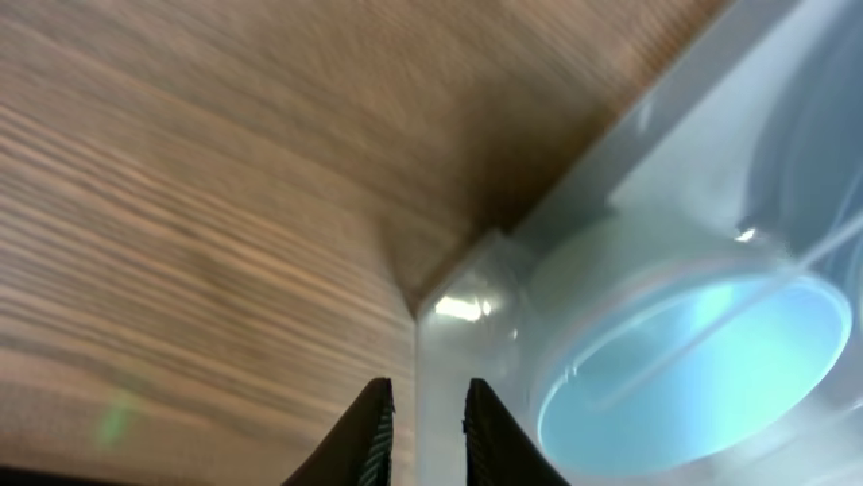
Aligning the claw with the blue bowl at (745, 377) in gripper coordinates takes 13.2 centimeters to the right and 5.8 centimeters down.
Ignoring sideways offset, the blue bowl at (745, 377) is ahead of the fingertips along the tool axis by 6.8 centimeters.
